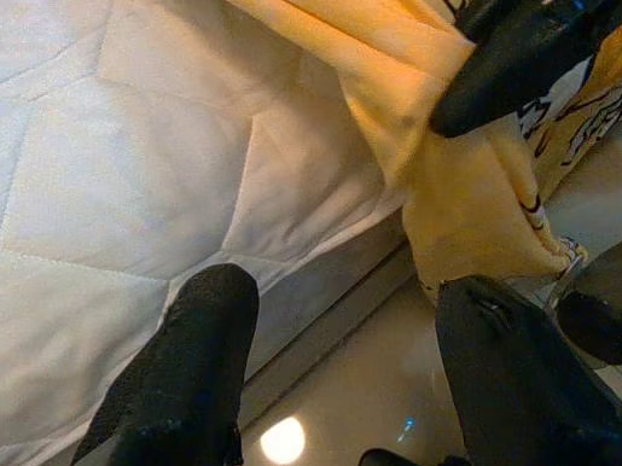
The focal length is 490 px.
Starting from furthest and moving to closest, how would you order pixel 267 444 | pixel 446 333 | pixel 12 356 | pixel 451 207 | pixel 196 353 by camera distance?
pixel 267 444, pixel 12 356, pixel 451 207, pixel 446 333, pixel 196 353

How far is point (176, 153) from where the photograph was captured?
275mm

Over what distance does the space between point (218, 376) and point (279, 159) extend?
23.7 cm

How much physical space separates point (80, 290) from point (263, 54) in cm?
16.8

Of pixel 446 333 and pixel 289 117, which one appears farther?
pixel 289 117

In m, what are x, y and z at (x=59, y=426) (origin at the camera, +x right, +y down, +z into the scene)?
(-0.148, 0.114, 0.284)

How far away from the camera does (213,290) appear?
0.089 metres

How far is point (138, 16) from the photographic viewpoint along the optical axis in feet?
0.938

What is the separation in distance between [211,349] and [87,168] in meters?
0.226

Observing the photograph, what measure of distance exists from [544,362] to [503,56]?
112mm

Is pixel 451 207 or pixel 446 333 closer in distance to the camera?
pixel 446 333

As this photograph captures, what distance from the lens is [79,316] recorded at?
10.46 inches

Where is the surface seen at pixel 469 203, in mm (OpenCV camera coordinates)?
(67, -12, 210)

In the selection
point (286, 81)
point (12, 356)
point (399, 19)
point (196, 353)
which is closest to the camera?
point (196, 353)

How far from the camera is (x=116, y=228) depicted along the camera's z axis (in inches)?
10.47

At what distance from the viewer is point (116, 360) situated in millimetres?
286

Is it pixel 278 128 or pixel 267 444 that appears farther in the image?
pixel 267 444

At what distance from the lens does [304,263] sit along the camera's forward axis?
0.362 metres

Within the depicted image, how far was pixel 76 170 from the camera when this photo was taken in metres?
0.265

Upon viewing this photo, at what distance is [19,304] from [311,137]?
18.7 cm

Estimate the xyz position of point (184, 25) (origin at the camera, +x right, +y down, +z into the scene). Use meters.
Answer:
(-0.072, -0.118, 0.285)

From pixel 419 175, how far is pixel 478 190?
0.080 feet

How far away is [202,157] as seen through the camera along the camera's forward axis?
279 mm
